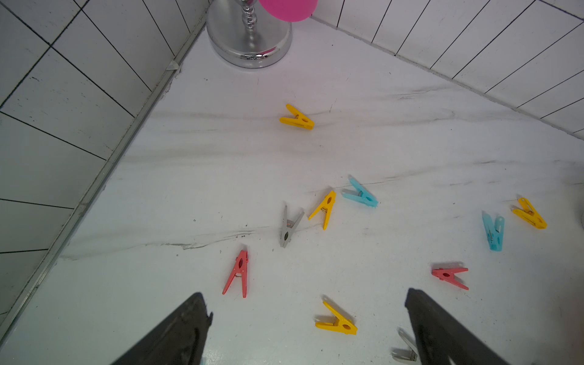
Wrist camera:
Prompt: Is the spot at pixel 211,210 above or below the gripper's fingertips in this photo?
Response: above

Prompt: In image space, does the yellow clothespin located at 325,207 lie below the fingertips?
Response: no

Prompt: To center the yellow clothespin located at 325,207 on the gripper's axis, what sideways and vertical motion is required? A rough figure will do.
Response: 39 millimetres right; 83 millimetres down

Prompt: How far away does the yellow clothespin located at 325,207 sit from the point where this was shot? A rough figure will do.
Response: 310 millimetres

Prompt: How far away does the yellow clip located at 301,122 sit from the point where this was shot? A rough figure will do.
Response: 337 millimetres

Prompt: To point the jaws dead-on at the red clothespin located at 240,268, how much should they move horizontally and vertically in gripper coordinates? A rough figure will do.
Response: 80 millimetres left; 132 millimetres down

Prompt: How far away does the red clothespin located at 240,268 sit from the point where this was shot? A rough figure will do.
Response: 275 millimetres

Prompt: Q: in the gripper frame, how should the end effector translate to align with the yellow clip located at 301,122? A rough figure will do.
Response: 2 millimetres right; 19 millimetres up

